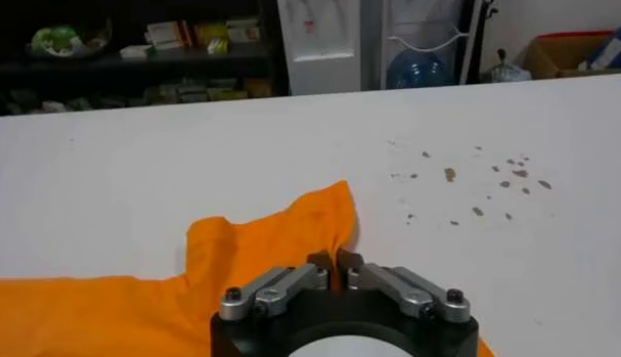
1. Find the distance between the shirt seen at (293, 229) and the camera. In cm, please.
25.3 centimetres
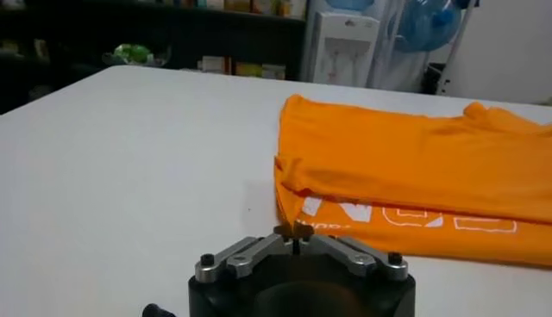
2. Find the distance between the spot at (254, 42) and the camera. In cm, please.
177.6 centimetres
